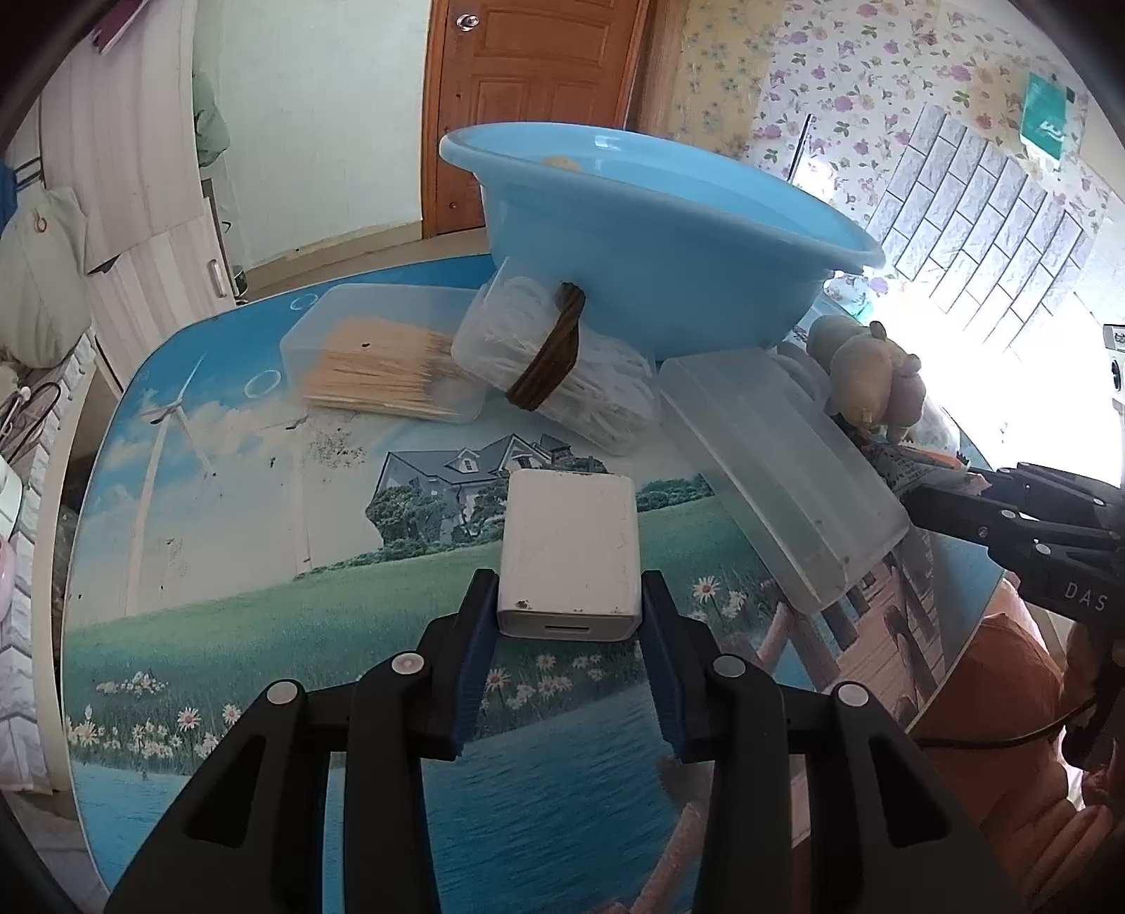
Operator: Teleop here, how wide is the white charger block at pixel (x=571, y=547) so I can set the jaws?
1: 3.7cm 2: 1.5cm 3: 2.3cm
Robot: 1
